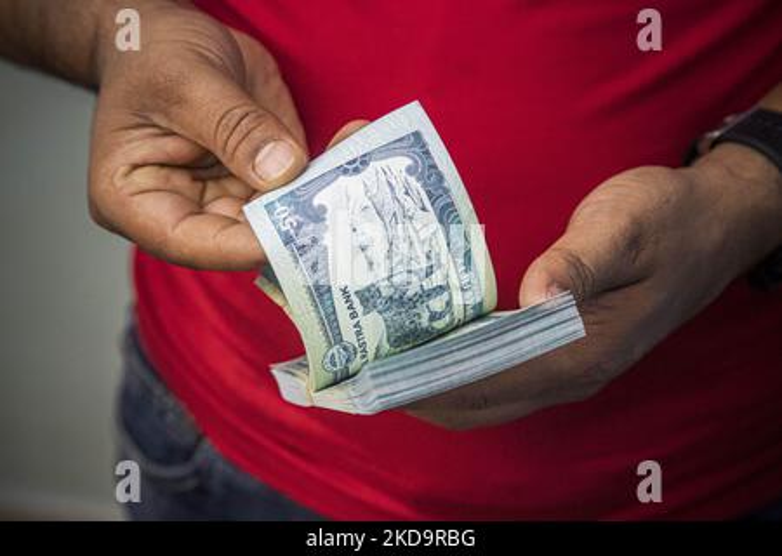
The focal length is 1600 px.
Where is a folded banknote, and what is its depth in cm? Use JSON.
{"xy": [391, 277], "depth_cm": 57.0}
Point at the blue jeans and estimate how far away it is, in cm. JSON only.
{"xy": [183, 457], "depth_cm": 67.8}
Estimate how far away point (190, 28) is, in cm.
58.5
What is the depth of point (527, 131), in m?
0.586
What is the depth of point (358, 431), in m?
0.622
